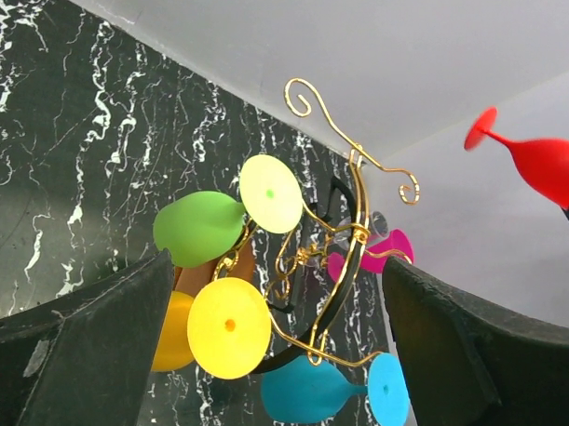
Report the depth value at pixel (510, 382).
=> 6.5cm.
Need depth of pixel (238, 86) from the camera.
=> 78.4cm.
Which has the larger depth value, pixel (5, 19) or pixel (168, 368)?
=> Pixel (5, 19).
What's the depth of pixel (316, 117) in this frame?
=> 91.0cm.
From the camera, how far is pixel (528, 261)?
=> 74.3cm.
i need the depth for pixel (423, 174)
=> 98.2cm.
